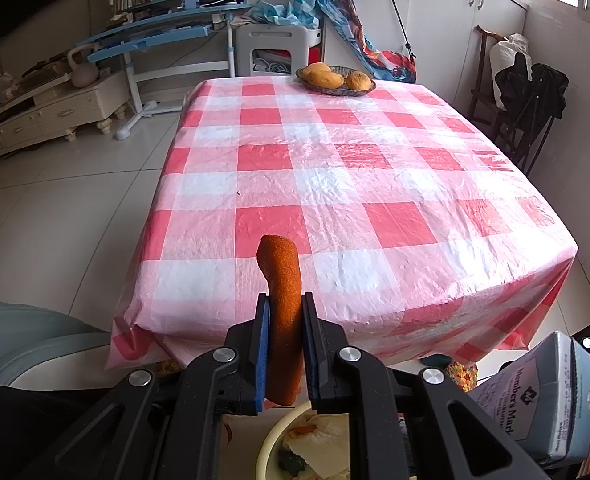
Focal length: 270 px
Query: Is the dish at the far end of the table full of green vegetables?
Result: No, the dish holds yellowish-orange, rounded items that look like fruit.
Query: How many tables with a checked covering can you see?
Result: One
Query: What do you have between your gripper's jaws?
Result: An elongated orange-brown object with a rounded top is between the jaws.
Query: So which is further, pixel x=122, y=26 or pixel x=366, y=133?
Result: Pixel x=122, y=26
